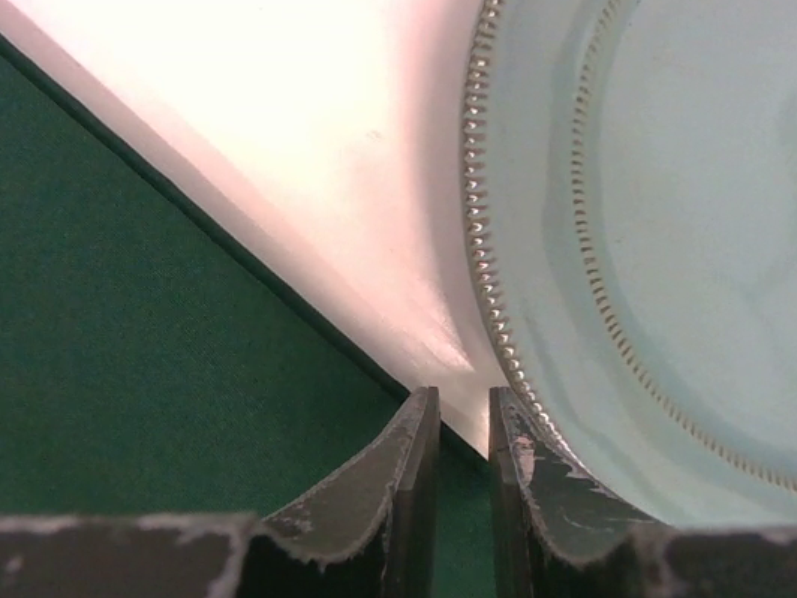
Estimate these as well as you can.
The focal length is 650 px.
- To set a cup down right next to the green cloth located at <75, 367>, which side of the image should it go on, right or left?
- Left
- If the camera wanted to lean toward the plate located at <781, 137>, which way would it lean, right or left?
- Right
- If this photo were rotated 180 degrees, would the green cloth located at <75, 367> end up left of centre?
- No
